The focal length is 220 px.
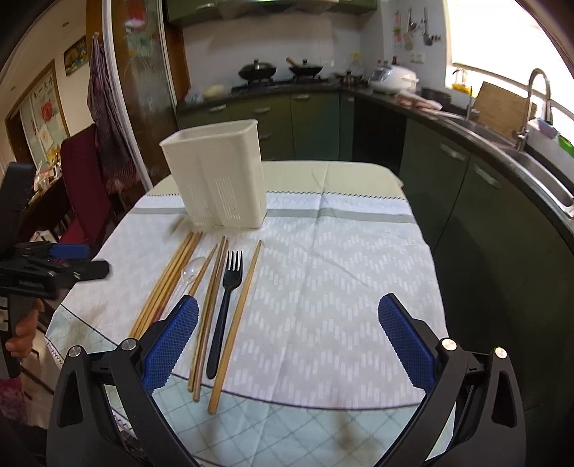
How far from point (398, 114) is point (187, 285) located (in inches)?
42.68

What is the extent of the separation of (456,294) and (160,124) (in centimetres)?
185.0

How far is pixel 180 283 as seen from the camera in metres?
0.28

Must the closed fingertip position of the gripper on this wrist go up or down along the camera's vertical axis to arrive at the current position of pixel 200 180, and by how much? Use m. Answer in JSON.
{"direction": "up", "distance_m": 0.119}

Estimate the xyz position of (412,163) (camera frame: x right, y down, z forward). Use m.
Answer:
(0.580, -0.333, 0.844)

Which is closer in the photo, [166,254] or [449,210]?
[166,254]

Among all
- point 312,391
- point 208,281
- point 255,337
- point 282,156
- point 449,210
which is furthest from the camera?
point 282,156

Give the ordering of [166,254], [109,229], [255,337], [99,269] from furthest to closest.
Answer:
[109,229]
[166,254]
[255,337]
[99,269]

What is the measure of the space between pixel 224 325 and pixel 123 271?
224 millimetres

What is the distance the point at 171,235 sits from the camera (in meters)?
0.35

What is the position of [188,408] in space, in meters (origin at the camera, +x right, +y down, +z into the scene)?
(-0.097, 0.173, 0.157)

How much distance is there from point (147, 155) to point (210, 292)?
1152 millimetres

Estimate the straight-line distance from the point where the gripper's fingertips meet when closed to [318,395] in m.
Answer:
0.12

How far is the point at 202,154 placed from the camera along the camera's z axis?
0.867ft

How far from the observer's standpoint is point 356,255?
288mm

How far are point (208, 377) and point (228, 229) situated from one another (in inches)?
9.09

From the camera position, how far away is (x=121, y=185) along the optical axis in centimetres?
110.7

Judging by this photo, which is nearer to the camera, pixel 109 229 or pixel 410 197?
pixel 410 197

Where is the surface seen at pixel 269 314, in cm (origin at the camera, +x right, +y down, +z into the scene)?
(-1.7, 8.6, 23.9)

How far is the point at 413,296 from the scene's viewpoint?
23.0cm

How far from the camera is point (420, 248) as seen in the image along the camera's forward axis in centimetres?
28.3

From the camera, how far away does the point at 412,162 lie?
842mm

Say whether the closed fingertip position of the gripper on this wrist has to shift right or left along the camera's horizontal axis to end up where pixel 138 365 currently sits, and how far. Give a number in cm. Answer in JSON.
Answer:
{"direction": "left", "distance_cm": 5.2}

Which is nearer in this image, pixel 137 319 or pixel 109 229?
pixel 137 319

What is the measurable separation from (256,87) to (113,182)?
128.2cm

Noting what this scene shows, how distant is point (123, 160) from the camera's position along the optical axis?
38.11 inches

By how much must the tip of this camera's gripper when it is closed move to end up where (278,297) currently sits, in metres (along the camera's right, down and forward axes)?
(-0.008, 0.034, 0.124)
